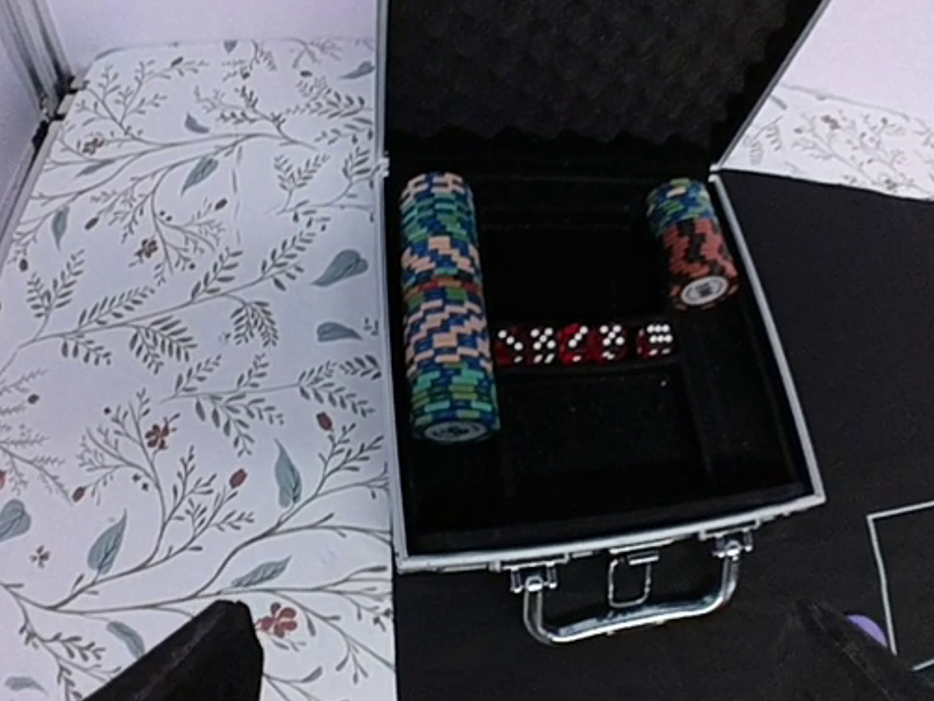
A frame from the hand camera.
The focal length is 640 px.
- Could you work out the full three-part move from my fingertips to the case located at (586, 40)? Give it in centimetres. Use a full sentence.
- The fingertips will meet the case after a gripper-frame move of 3.2 cm to the right, 8.7 cm up and 25.0 cm forward.
